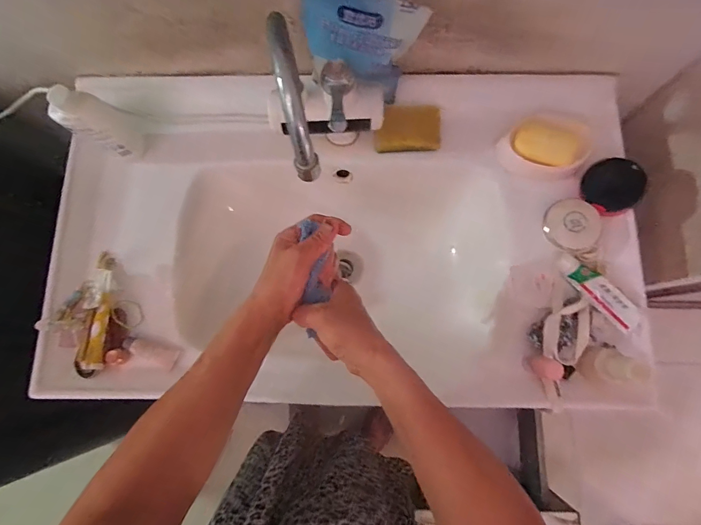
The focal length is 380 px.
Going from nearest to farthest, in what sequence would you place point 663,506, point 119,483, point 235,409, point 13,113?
point 119,483 < point 235,409 < point 13,113 < point 663,506

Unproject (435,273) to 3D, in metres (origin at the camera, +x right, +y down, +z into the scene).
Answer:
(0.136, 0.018, 0.603)

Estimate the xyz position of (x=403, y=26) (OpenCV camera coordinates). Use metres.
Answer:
(0.060, -0.268, 0.428)

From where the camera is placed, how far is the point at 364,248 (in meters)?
0.639

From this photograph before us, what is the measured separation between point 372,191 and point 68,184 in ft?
1.463

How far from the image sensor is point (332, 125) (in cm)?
42.8

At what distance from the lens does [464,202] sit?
1.905 feet

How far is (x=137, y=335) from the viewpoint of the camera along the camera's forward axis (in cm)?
50.2

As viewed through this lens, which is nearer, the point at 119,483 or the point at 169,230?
the point at 119,483

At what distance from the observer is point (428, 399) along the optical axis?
348mm

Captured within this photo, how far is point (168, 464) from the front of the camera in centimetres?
31.8

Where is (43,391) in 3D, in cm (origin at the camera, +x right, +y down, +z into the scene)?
(-37.9, 15.9, 46.5)

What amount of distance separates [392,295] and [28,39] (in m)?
0.975

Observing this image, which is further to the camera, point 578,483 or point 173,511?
point 578,483

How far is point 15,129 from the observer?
606 mm

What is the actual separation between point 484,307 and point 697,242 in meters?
0.284

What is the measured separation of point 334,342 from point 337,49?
0.345 metres

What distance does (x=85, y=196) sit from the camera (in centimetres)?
54.6

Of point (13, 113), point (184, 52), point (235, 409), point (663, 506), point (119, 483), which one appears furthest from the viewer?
point (663, 506)

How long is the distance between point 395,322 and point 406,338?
0.031 m

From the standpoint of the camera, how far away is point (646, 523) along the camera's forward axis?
1057 mm

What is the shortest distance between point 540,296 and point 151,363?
0.520 meters

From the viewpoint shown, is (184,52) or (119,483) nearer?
(119,483)
